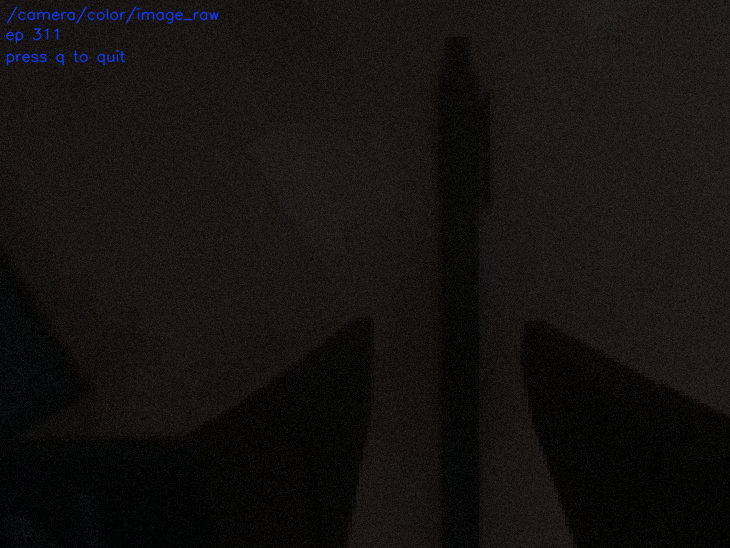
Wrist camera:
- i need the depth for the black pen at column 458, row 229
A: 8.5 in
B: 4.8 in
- B: 4.8 in
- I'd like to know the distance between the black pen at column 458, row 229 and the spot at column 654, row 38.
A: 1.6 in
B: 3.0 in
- B: 3.0 in
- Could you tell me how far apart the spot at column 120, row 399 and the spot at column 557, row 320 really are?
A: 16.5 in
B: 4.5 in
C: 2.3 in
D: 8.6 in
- B: 4.5 in
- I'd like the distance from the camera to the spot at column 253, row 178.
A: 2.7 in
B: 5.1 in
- B: 5.1 in
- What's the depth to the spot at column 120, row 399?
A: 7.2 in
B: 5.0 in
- B: 5.0 in
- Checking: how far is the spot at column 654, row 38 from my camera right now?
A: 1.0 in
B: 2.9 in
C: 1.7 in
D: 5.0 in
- D: 5.0 in
